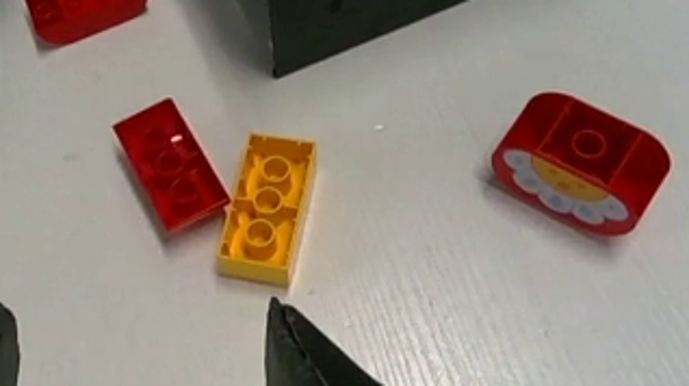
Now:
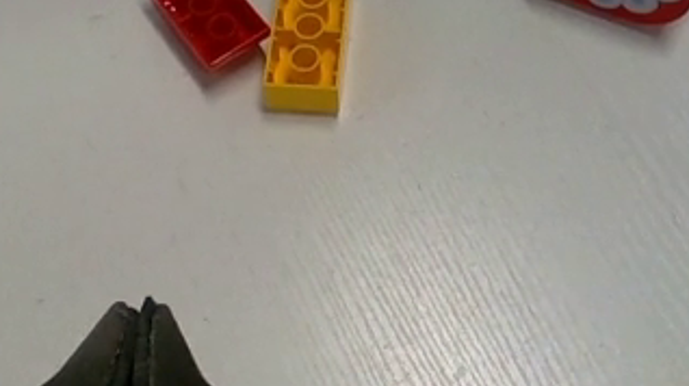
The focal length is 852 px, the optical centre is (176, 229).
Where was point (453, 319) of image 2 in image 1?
out of view
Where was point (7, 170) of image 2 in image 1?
out of view
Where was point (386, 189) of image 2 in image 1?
hidden
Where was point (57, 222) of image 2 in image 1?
hidden
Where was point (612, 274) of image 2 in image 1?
out of view
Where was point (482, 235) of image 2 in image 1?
out of view
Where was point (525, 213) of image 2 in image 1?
out of view
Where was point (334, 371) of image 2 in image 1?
out of view
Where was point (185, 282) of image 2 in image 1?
out of view
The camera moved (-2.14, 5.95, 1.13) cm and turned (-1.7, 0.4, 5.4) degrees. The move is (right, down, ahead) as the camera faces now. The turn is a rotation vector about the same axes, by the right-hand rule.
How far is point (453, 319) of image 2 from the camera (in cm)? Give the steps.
Same point in image 1: out of view, so can't triangulate
Estimated depth ~ 32.8 cm
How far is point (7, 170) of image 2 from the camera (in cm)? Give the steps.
Same point in image 1: out of view, so can't triangulate
Estimated depth ~ 39.3 cm
